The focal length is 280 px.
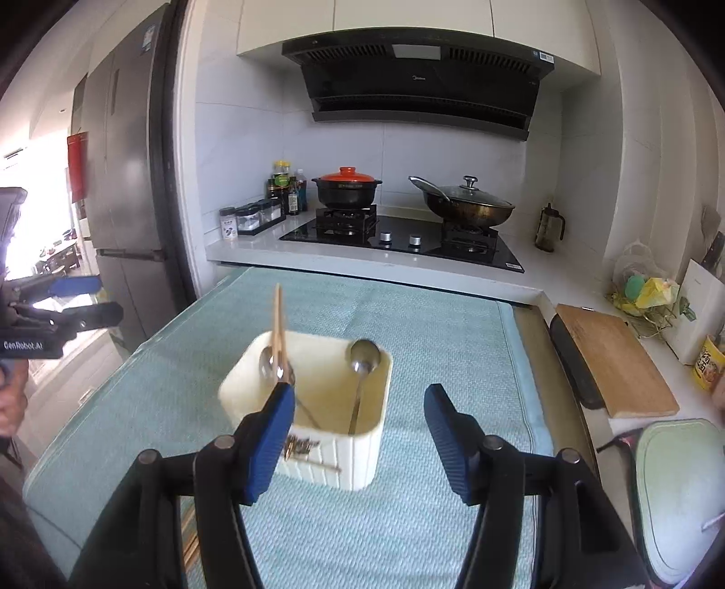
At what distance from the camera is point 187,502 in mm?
233

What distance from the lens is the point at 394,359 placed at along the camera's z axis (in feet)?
1.583

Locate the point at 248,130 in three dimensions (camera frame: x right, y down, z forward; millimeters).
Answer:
(-430, -718, 855)

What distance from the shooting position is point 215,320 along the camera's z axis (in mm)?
564

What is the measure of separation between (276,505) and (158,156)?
969 millimetres

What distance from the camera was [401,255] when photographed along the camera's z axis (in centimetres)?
75.2

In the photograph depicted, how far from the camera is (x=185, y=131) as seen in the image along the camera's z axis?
0.578 meters

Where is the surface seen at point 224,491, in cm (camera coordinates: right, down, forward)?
(-3.4, 4.5, 5.4)

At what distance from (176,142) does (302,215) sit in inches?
25.77

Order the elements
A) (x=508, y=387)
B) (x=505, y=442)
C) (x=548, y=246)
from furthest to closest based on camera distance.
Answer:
(x=548, y=246)
(x=508, y=387)
(x=505, y=442)

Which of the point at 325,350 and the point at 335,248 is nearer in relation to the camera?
the point at 325,350

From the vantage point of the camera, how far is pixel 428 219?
1.136 m

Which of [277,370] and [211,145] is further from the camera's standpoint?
[211,145]

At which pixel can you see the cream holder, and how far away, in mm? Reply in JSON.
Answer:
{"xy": [363, 449], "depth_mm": 222}

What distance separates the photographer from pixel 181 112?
52.9cm

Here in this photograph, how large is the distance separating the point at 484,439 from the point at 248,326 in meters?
0.547

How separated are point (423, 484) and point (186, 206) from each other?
908mm

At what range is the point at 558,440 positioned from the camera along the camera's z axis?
31.2cm
